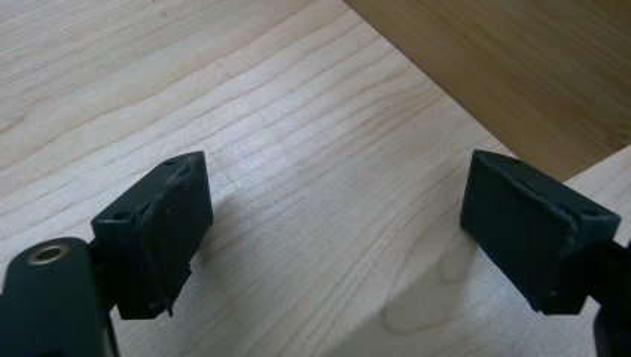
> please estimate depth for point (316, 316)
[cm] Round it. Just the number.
9
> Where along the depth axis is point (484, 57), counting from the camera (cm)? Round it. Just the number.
10
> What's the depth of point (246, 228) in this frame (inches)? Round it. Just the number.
4
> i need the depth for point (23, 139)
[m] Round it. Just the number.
0.11
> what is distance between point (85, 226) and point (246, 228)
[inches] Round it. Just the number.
2
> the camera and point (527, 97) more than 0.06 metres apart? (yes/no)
yes
